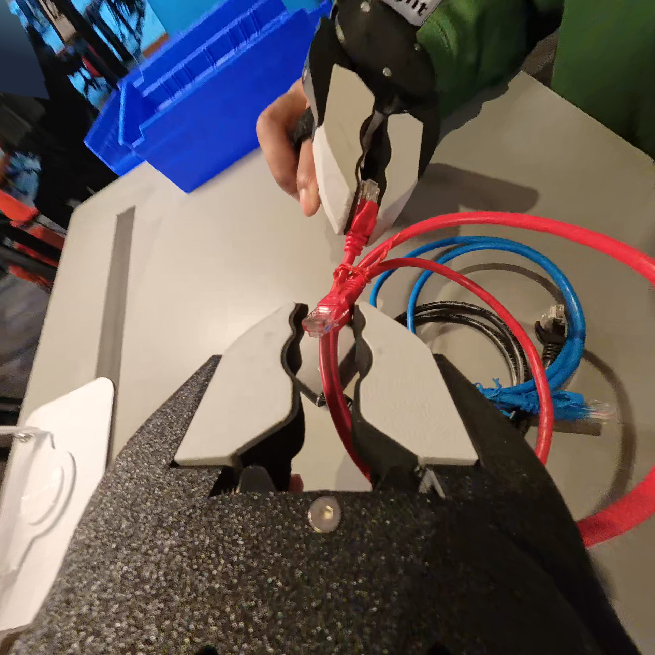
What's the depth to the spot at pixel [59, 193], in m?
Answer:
Approximately 1.778 m.
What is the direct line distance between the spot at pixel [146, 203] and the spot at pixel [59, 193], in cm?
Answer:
Roughly 201.2 cm.
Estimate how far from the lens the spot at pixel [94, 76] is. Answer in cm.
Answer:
Around 387.8 cm.
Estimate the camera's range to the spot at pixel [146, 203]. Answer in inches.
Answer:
Roughly 19.4 in from the viewpoint.
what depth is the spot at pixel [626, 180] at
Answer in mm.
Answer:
The camera is 216 mm from the spot at pixel [626, 180].
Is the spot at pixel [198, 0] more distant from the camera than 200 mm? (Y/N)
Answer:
Y
